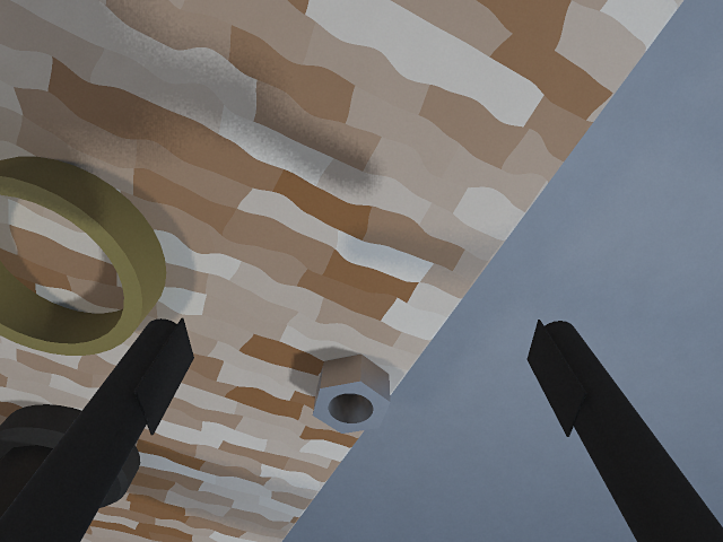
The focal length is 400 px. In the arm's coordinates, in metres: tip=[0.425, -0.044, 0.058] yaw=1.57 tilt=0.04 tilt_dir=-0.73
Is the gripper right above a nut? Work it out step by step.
Nut: pixel (348, 405)
Going straight down, the gripper lands at: (365, 228)
Gap right in the image ≈ -0.009 m
Gap up in the image ≈ -0.111 m
Image right, in the arm's axes = (cos(yaw), sin(yaw)) = (cos(1.57), sin(1.57)) = (0.001, 1.000)
Image up, in the arm's axes = (-sin(yaw), cos(yaw)) = (-1.000, 0.001)
Move = gap right × image right + gap up × image up = -0.009 × (0.001, 1.000) + (-0.111) × (-1.000, 0.001) = (0.111, -0.009) m
Target = tip + move = (0.425, -0.044) + (0.111, -0.009) = (0.536, -0.053) m
Distance to move = √(0.111² + (-0.009)²) = 0.111 m
Lined up (within 0.02 m)? 0.111 ≥ 0.02, so no
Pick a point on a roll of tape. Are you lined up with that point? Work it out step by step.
Roll of tape: pixel (110, 232)
Going straight down, the gripper lands at: (365, 228)
Gap right in the image ≈ -0.104 m
Gap up in the image ≈ 0.007 m
Image right, in the arm's axes = (cos(yaw), sin(yaw)) = (cos(1.57), sin(1.57)) = (0.001, 1.000)
Image up, in the arm's axes = (-sin(yaw), cos(yaw)) = (-1.000, 0.001)
Move = gap right × image right + gap up × image up = -0.104 × (0.001, 1.000) + 0.007 × (-1.000, 0.001) = (-0.007, -0.104) m
Target = tip + move = (0.425, -0.044) + (-0.007, -0.104) = (0.418, -0.148) m
Distance to move = √((-0.007)² + (-0.104)²) = 0.104 m
Lined up (within 0.02 m)? 0.104 ≥ 0.02, so no
